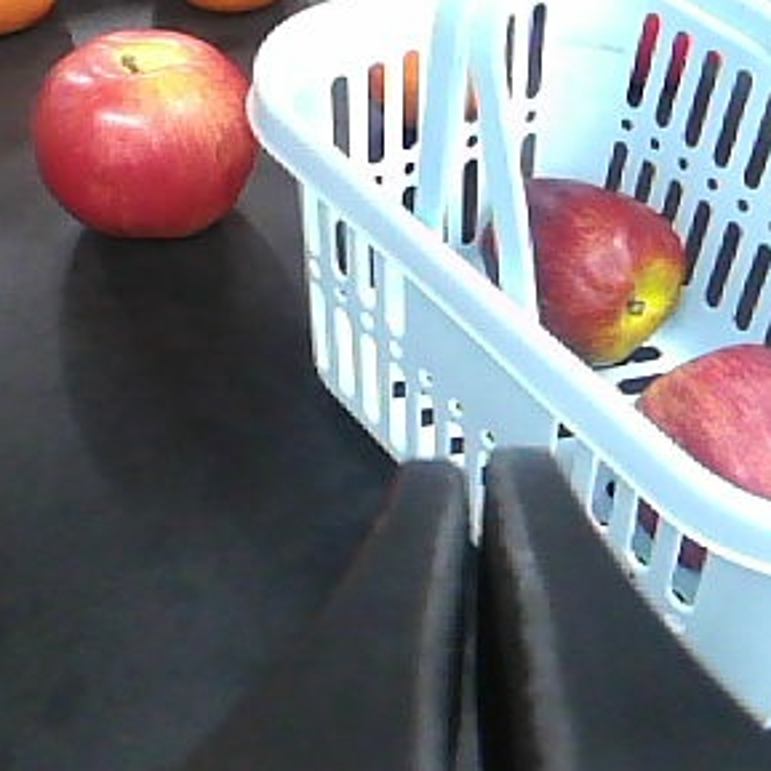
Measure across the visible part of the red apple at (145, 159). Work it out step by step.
Actual size ≈ 9.1 cm
Endpoints: (145, 30), (145, 236)
Size in the image = 236 − 30 = 206 px
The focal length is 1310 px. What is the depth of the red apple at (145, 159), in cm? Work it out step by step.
Depth = focal length × actual size ÷ size in the image = 1310 × 9.1 ÷ 206 = 57.9 cm
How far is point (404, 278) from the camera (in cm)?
41.9
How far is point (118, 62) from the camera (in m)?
0.557
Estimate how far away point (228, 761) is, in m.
0.070
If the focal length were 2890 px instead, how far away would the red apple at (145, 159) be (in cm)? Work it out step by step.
Depth = focal length × actual size ÷ size in the image = 2890 × 9.1 ÷ 206 = 127.7 cm
